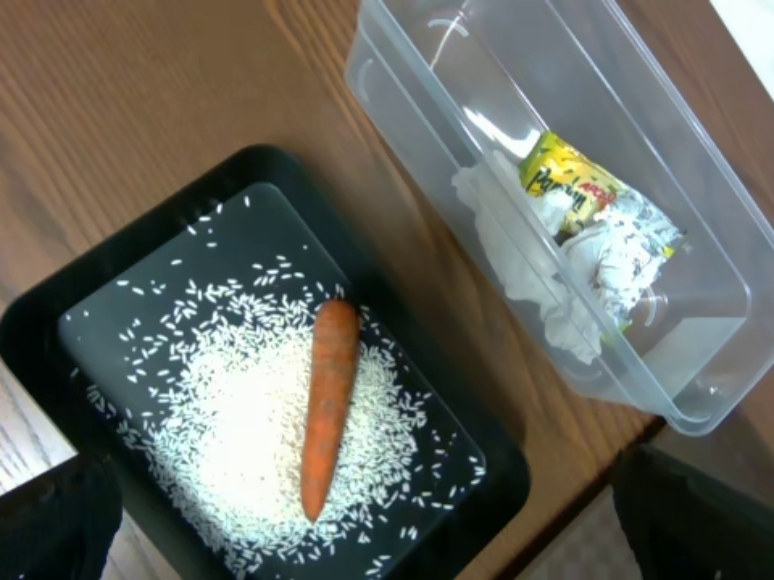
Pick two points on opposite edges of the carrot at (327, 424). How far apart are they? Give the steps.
True size ≈ 12.7 cm
Opposite edges: (319, 513), (339, 300)
Apparent size = sqrt((339 - 319)^2 + (513 - 300)^2) = 214 px
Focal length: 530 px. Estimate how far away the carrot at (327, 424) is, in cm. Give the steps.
Depth = focal length * true size / apparent size = 530 * 12.7 / 214 = 31.5 cm
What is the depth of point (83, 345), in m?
0.300
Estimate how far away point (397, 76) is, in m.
0.289
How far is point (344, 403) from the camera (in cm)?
31.6
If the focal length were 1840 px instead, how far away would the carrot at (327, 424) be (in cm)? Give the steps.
Depth = focal length * true size / apparent size = 1840 * 12.7 / 214 = 109.2 cm
